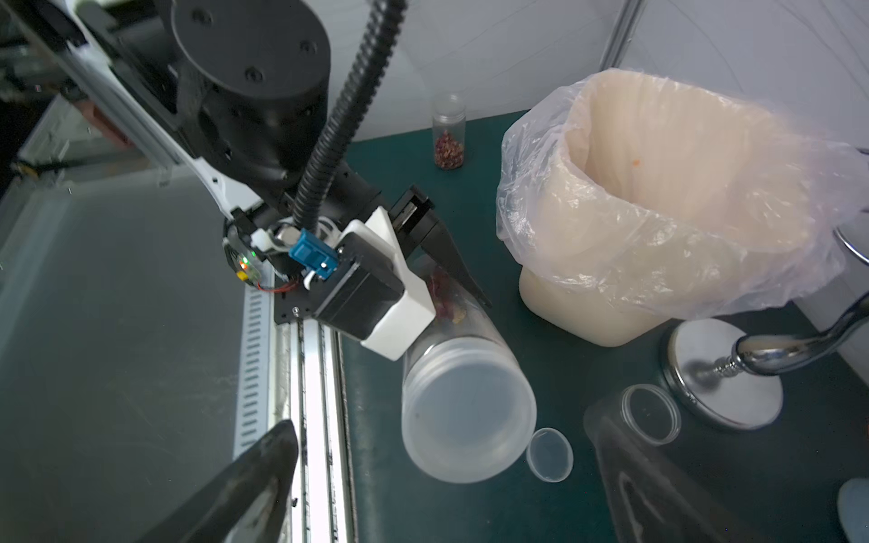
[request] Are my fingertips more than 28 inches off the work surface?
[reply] no
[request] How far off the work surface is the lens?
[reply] The lens's height over the work surface is 18 inches.
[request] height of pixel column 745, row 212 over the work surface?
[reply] Measured up from the work surface, pixel column 745, row 212 is at 10 inches.
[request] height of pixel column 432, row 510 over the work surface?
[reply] Pixel column 432, row 510 is 0 inches above the work surface.
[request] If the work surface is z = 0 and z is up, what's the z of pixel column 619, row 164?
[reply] Measured up from the work surface, pixel column 619, row 164 is at 7 inches.
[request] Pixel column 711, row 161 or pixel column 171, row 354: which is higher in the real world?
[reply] The one that's higher is pixel column 711, row 161.
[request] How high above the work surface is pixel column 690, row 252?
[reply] Relative to the work surface, the height of pixel column 690, row 252 is 10 inches.
